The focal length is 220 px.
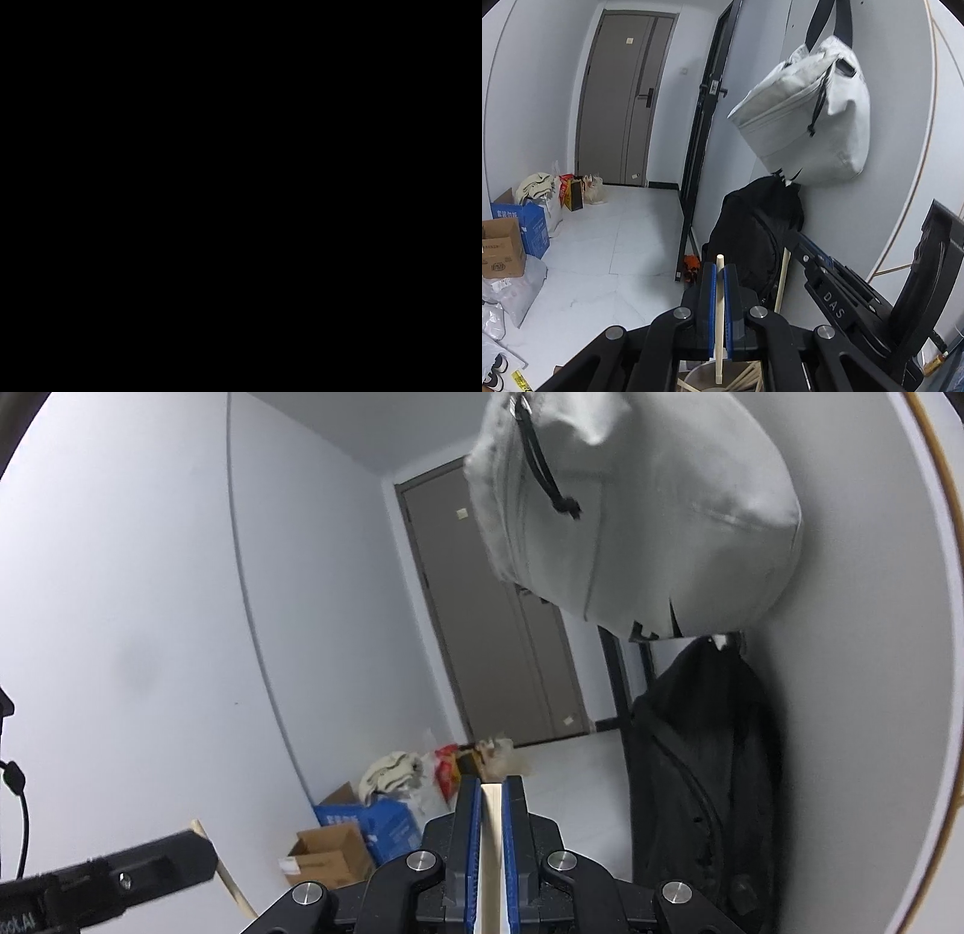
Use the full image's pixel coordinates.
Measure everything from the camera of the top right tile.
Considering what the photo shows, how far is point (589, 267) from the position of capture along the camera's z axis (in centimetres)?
98.8

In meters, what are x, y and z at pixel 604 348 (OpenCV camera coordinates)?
(-0.039, 0.049, 0.049)

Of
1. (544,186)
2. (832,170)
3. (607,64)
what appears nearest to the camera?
(832,170)

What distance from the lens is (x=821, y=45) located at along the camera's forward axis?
9.63 inches

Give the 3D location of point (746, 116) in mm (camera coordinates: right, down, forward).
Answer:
(35, -119, 307)

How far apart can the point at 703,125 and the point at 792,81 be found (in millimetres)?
620

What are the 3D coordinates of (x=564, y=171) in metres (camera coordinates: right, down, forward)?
(-1.634, -0.301, 1.805)

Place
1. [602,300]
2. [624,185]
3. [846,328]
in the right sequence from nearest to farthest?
[846,328] → [602,300] → [624,185]

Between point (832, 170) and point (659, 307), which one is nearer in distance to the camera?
point (832, 170)

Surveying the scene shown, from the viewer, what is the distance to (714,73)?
74.2cm

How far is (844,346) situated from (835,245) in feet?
1.181

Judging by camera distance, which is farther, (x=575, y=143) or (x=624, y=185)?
(x=624, y=185)

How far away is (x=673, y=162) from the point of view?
2281 mm

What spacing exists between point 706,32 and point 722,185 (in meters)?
1.858

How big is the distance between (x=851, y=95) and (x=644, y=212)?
5.719 ft

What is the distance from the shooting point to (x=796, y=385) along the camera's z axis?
1.52 inches

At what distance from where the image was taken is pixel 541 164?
1.273 metres

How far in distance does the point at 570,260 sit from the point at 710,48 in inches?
81.57

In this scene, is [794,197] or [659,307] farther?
[659,307]

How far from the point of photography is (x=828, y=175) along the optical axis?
0.330 metres

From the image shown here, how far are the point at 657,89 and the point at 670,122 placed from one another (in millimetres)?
378

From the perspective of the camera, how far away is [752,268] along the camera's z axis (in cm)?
39.5

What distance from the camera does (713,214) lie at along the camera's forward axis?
44.14 inches
